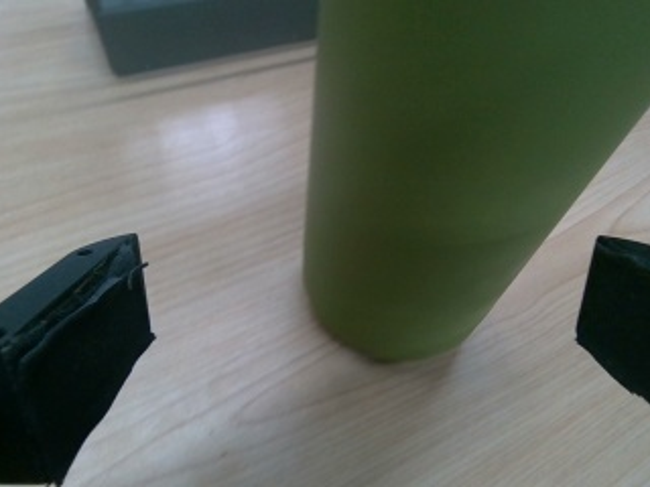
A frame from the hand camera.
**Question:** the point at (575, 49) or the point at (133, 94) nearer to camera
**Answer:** the point at (575, 49)

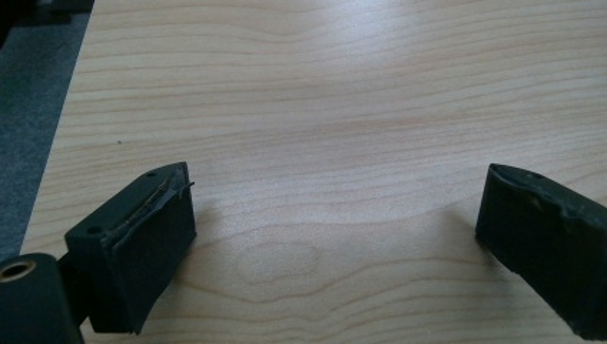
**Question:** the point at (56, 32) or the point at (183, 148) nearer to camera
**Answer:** the point at (183, 148)

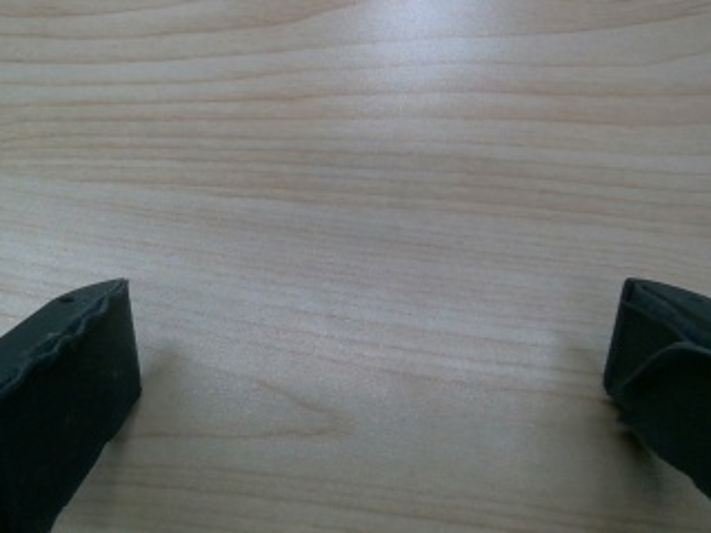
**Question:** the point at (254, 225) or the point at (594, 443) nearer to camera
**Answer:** the point at (594, 443)

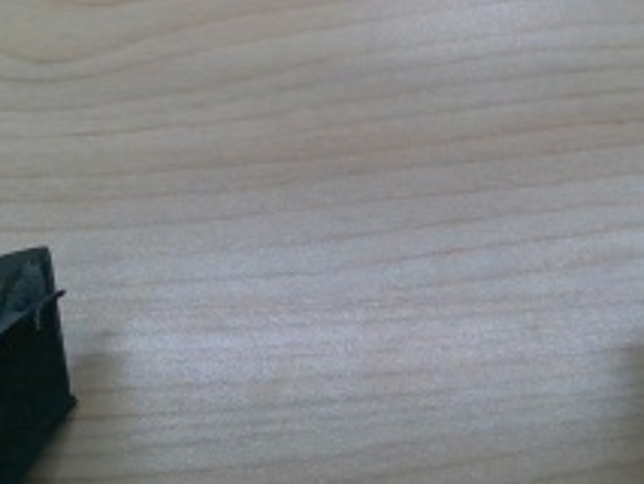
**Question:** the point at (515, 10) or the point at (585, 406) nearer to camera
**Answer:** the point at (585, 406)

